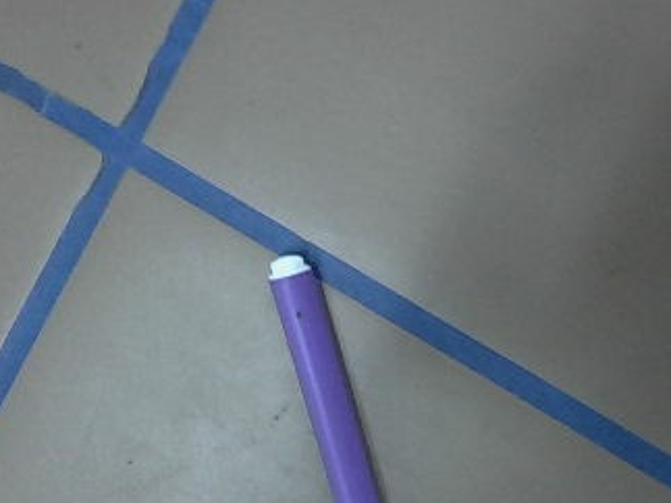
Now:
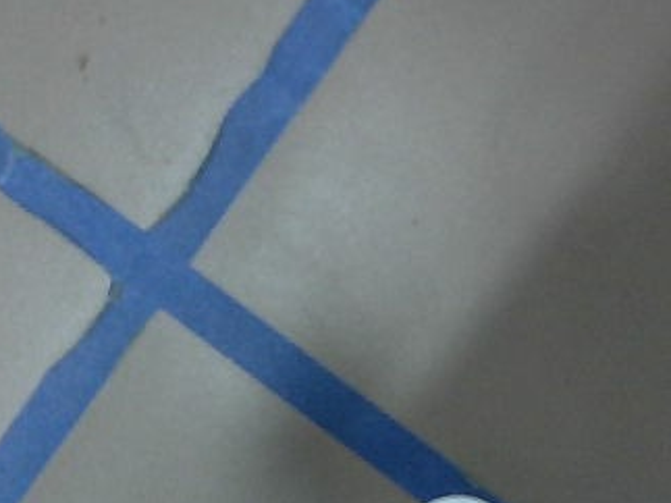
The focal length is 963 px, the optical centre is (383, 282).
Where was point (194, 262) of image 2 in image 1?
[144, 140]
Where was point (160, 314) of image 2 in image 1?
[130, 170]
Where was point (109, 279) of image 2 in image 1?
[101, 155]
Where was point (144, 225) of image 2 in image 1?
[116, 124]
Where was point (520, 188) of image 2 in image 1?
[300, 80]
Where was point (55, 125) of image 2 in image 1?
[67, 79]
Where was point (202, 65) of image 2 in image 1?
[136, 39]
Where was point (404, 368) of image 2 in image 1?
[256, 182]
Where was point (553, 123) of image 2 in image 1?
[311, 45]
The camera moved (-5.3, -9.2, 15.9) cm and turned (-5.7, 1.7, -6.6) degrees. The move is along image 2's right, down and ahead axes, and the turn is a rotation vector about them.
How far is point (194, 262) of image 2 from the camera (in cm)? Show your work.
Match in image 1: (144, 140)
Lens distortion: small
With the camera's turn undone = (144, 140) rotated by (5.7, -1.7, 6.6) degrees = (132, 10)
Disparity in y = 10 - 262 = -252 px
Pixels from centre = 10 - 282 = -272 px
Depth = (focal length × move down - pixels from centre × move ahead) / disparity = (963 × (-9.2) - (-272) × 15.9) / (-252) = (-8859.6 - (-4324.8)) / (-252) = -4534.8 / (-252) = 18.0 cm
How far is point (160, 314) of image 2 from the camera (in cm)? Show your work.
Match in image 1: (130, 170)
Lens distortion: small
With the camera's turn undone = (130, 170) rotated by (5.7, -1.7, 6.6) degrees = (115, 39)
Disparity in y = 39 - 314 = -275 px
Pixels from centre = 39 - 282 = -243 px
Depth = (focal length × move down - pixels from centre × move ahead) / disparity = (963 × (-9.2) - (-243) × 15.9) / (-275) = (-8859.6 - (-3863.7)) / (-275) = -4995.9 / (-275) = 18.2 cm
